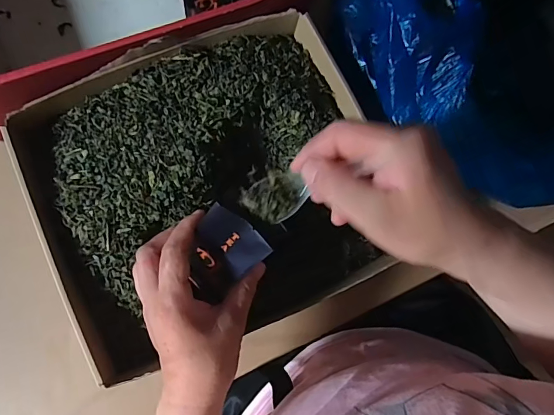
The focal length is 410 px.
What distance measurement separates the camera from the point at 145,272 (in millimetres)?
311

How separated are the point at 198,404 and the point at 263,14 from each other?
366 mm

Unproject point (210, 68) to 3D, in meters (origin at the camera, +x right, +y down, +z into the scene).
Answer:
(-0.069, -0.142, 0.415)

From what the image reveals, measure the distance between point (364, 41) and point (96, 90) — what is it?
0.940 feet

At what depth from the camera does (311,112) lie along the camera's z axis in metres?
0.425

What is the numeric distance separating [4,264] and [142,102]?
246mm

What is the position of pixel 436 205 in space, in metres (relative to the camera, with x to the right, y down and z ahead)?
(0.090, -0.001, 0.245)

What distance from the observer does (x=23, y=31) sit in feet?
1.554

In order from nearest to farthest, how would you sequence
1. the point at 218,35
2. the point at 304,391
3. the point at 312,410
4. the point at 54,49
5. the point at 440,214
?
the point at 440,214
the point at 312,410
the point at 304,391
the point at 218,35
the point at 54,49

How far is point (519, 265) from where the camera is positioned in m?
0.270

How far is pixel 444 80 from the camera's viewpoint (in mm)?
376

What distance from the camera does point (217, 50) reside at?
1.407ft

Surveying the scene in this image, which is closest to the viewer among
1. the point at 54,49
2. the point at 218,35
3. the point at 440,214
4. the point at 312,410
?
the point at 440,214

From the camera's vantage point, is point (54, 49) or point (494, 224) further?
point (54, 49)

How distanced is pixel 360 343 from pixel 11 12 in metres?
0.568

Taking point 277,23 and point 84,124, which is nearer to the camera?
point 84,124

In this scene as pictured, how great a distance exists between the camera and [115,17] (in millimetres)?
494

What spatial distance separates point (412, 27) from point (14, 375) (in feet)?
1.665

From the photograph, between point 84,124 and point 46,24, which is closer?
point 84,124

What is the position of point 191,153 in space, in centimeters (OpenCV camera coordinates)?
(-8.2, -5.1, 38.4)

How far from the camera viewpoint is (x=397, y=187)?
0.802ft

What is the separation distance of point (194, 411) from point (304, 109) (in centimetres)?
29.3

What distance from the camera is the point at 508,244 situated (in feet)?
0.866
